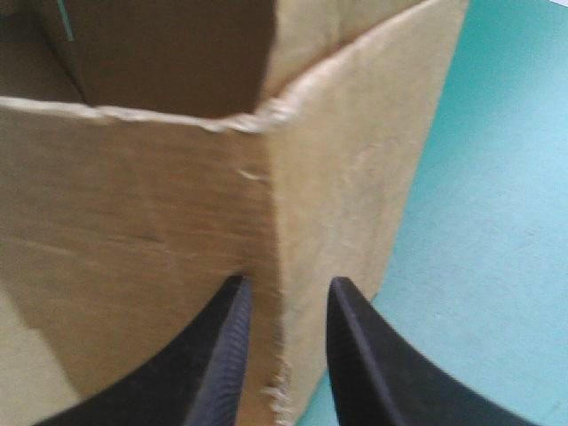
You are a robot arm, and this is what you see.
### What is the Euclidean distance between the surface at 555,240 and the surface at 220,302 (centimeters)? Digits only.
26.7

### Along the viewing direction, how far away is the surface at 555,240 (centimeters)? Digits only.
28.8

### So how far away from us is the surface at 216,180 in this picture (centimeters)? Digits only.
9.7

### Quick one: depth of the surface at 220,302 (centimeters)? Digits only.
10.1

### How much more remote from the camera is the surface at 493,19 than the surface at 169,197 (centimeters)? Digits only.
34.5

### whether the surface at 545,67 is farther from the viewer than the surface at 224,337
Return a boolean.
True

